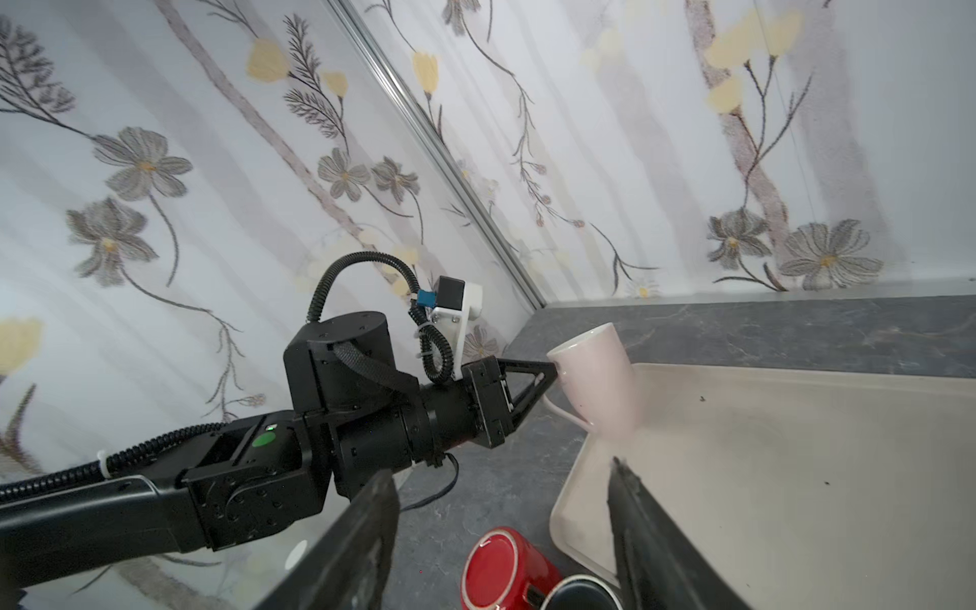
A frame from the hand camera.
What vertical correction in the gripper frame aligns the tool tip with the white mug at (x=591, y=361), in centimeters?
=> It's 11.2 centimeters down.
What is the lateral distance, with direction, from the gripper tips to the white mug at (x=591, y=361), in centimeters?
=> 9.0 centimeters to the right, approximately.
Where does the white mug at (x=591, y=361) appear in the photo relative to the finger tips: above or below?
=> The white mug at (x=591, y=361) appears above the finger tips in the photo.
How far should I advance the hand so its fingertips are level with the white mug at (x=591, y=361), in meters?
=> Around 0.209 meters to go.
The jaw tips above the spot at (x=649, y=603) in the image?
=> Yes.
